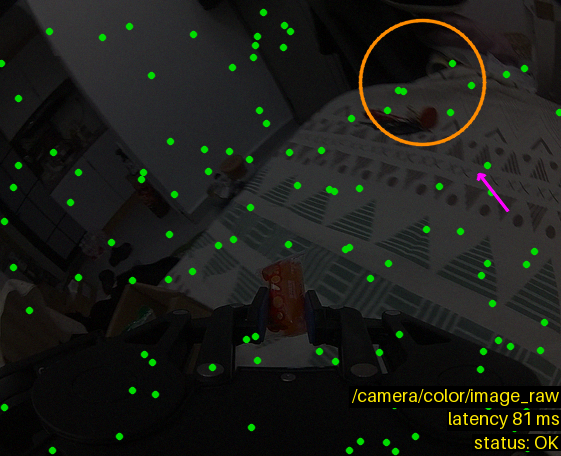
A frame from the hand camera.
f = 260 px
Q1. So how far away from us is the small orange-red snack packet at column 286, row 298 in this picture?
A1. About 5.1 inches.

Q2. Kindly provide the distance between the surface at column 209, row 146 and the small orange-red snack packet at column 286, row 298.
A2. About 52.6 inches.

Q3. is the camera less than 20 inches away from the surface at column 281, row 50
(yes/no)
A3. No.

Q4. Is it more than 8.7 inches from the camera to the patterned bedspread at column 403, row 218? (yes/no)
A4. Yes.

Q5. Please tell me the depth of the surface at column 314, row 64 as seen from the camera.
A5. About 44.2 inches.

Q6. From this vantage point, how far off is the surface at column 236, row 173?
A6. About 50.9 inches.

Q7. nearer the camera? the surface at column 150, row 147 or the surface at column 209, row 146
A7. The surface at column 150, row 147.

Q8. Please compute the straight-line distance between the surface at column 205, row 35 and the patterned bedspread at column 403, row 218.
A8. About 53.8 inches.

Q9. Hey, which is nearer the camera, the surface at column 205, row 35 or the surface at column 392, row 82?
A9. The surface at column 392, row 82.

